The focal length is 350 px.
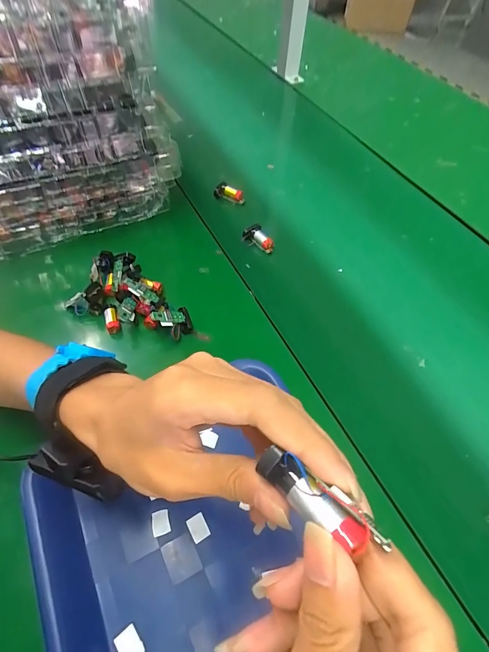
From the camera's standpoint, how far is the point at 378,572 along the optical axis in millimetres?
121

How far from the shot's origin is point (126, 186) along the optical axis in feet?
1.631

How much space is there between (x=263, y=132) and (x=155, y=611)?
87.5cm

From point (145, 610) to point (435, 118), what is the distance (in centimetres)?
100.3

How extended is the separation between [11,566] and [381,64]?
3.804 feet

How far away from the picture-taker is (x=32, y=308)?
528 mm

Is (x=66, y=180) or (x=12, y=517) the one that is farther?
(x=66, y=180)

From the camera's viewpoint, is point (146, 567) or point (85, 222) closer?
point (146, 567)

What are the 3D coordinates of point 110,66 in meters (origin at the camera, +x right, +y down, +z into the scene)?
(-0.151, -0.291, 0.394)

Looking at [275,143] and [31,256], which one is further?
[275,143]

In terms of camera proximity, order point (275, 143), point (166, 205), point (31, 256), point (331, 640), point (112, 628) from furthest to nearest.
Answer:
point (275, 143), point (166, 205), point (31, 256), point (112, 628), point (331, 640)

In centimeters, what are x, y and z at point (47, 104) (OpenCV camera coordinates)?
(-21.6, -24.4, 38.6)

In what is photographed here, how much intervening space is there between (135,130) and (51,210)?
14.9 centimetres

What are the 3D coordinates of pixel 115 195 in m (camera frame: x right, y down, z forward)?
(-0.181, -0.184, 0.495)

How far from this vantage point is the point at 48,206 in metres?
0.455

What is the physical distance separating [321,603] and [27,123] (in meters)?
0.489

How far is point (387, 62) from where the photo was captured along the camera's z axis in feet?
2.844

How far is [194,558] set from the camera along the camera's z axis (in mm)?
300

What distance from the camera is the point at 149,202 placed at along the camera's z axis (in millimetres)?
527

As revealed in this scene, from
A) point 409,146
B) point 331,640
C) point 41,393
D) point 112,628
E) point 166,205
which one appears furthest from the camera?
point 409,146

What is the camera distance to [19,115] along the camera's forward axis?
0.381 m

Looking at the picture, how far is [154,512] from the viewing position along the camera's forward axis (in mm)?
314

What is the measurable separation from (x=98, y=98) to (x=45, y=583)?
48.8cm
